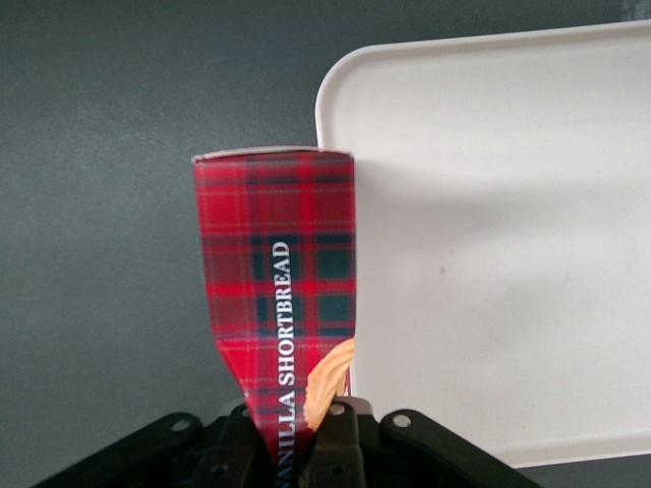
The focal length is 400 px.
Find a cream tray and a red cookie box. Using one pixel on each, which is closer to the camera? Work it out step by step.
Cream tray: pixel (509, 254), depth ≈ 24.2 cm
Red cookie box: pixel (275, 254), depth ≈ 9.7 cm
Compare the depths: 9.7 < 24.2
Closer: red cookie box
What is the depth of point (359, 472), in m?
0.084
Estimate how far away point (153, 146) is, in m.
0.223
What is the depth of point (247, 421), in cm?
11.2
